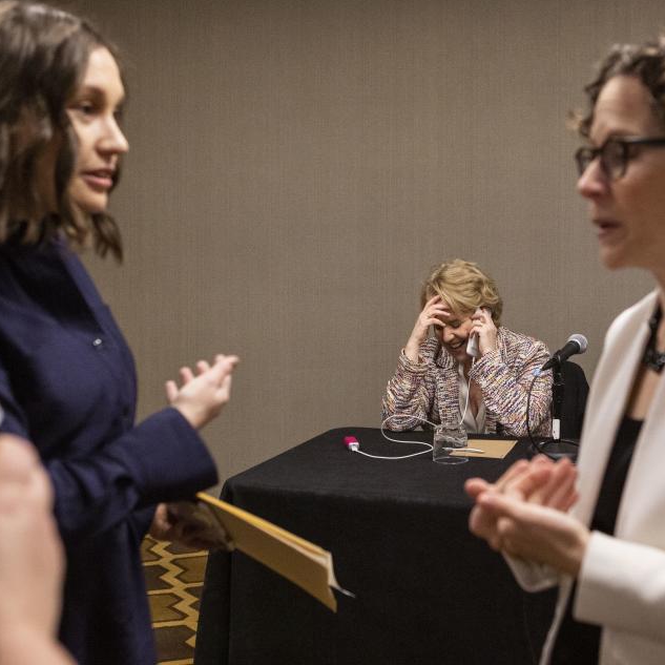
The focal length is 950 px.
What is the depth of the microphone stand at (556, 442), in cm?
355.1
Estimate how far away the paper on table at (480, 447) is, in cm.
357.0
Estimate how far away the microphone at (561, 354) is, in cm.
341.8
